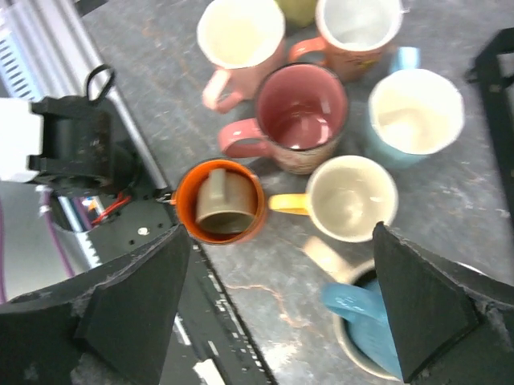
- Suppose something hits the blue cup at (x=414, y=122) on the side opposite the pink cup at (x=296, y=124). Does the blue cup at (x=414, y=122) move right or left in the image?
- Left
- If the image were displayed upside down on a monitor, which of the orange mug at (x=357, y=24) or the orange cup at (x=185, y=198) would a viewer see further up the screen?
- The orange cup
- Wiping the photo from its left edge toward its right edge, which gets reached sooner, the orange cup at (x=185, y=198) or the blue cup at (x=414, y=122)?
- The orange cup
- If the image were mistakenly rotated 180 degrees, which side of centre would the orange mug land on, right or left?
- Left
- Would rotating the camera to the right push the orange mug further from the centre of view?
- No
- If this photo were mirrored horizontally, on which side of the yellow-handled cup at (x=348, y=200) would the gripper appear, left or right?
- Right
